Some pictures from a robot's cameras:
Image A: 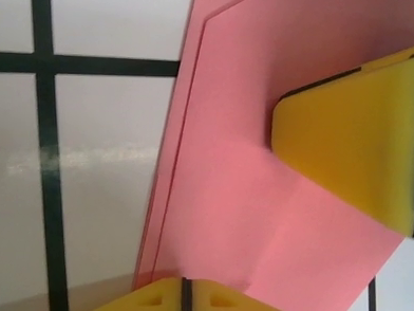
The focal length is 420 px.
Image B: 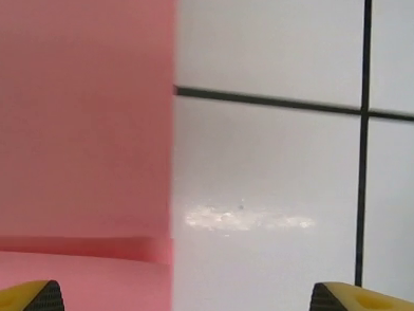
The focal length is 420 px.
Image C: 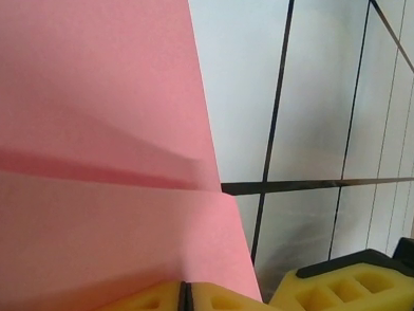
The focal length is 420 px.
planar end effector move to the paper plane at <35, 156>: Left 2.4 centimetres, then up 4.2 centimetres
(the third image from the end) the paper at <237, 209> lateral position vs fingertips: Right 1.3 centimetres
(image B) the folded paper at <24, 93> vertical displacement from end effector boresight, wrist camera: Up 2.5 centimetres
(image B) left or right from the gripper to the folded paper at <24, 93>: Left
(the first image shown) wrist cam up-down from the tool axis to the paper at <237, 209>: Up 1.2 centimetres
